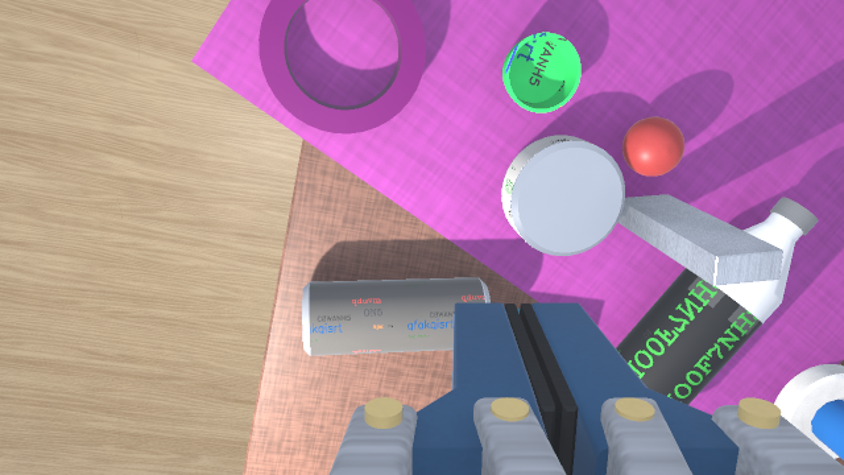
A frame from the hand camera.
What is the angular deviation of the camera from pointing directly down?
~19 deg

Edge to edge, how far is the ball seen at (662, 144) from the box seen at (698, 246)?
~0.021 meters

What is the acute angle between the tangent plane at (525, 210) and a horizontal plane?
~1 deg

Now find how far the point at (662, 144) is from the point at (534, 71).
~0.102 meters

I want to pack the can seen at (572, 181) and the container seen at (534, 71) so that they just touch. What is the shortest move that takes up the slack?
~0.021 meters

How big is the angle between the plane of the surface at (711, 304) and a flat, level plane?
~43 deg

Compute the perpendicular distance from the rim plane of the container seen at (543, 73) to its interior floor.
~0.018 meters

